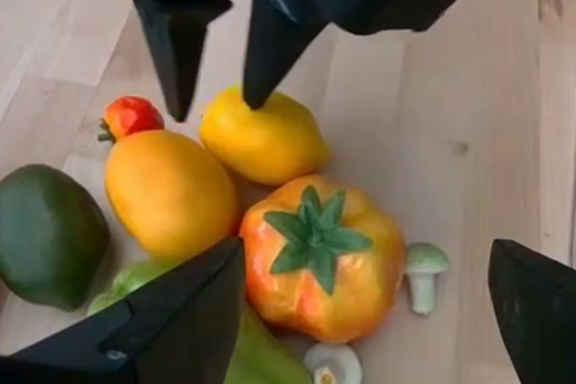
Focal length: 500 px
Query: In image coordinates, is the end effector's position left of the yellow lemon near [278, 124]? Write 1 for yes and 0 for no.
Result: 0
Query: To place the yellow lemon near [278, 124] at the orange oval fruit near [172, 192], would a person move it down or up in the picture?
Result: down
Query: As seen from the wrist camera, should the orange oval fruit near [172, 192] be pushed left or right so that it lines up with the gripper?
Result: right
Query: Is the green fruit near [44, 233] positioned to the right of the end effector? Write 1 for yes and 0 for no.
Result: 0
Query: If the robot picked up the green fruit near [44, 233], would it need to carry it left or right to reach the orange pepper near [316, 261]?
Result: right
